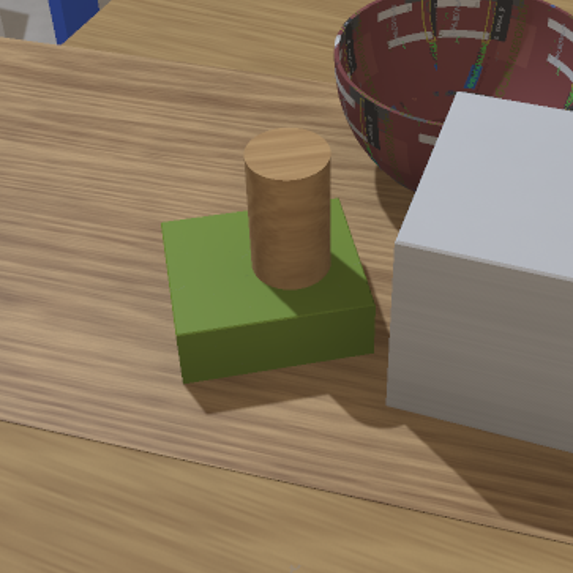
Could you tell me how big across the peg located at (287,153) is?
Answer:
Around 30 millimetres.
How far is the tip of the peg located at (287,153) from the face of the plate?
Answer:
Around 51 millimetres.
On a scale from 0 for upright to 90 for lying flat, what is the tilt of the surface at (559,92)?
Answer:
Around 24 degrees.
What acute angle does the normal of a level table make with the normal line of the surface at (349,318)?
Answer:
Around 89 degrees.
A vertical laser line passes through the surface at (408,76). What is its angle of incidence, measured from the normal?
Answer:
Around 60 degrees.
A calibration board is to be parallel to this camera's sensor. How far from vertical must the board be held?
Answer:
Around 45 degrees.
